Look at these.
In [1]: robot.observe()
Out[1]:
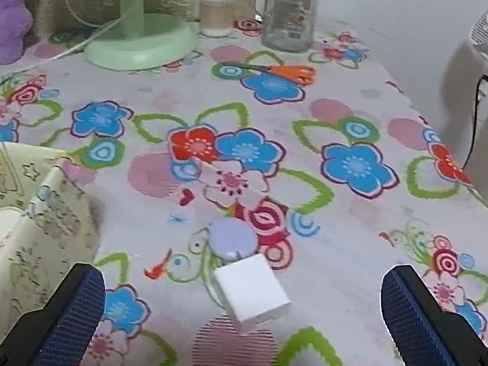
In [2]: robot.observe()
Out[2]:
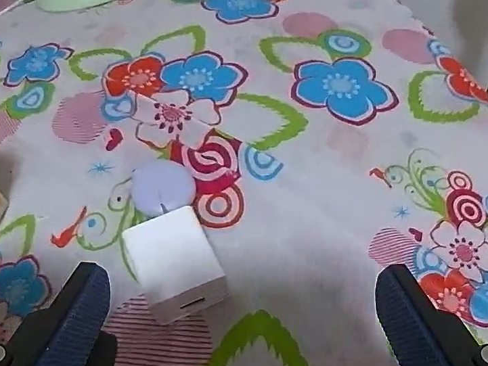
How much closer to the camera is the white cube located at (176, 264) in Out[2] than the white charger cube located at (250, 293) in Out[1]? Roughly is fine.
8 centimetres

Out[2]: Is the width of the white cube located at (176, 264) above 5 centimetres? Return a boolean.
false

